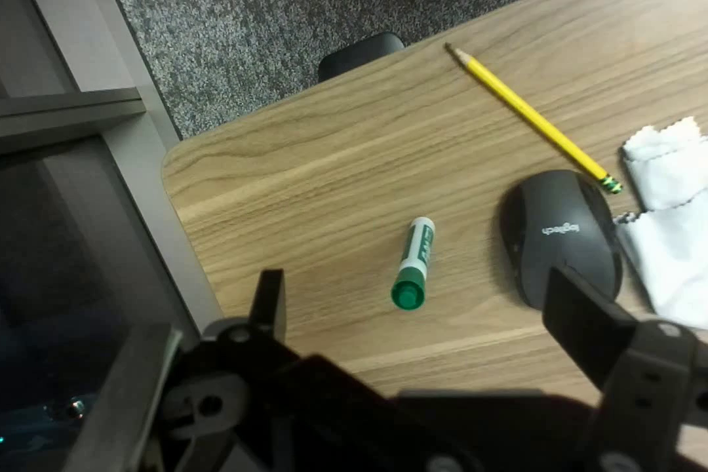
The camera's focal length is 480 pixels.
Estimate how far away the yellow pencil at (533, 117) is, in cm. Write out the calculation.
Actual size ≈ 14.7 cm
Edges: (447, 43), (620, 191)
Apparent size = √((620 − 447)² + (191 − 43)²) = 228 px
Distance from the camera = focal length × actual size / apparent size = 480 × 14.7 / 228 = 30.9 cm
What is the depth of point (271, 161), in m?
0.368
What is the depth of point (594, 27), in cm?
29.0
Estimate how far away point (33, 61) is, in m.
1.125
